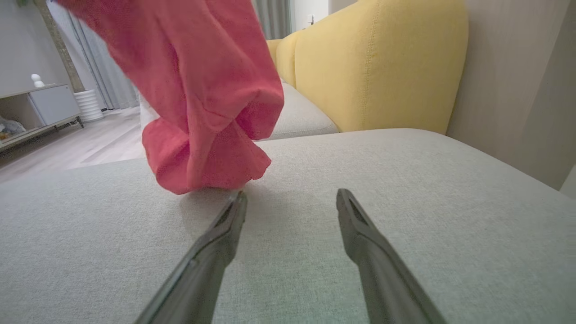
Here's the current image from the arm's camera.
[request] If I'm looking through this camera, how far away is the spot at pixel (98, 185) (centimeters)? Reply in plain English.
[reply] It's about 36.3 centimeters away.
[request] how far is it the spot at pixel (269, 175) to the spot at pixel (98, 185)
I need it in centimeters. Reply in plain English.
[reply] Roughly 29.0 centimeters in a straight line.
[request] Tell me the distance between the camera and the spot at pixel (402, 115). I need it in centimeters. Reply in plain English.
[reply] 62.3 centimeters, roughly.
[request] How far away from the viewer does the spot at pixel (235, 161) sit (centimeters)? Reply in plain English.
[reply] The spot at pixel (235, 161) sits about 23.8 centimeters away.
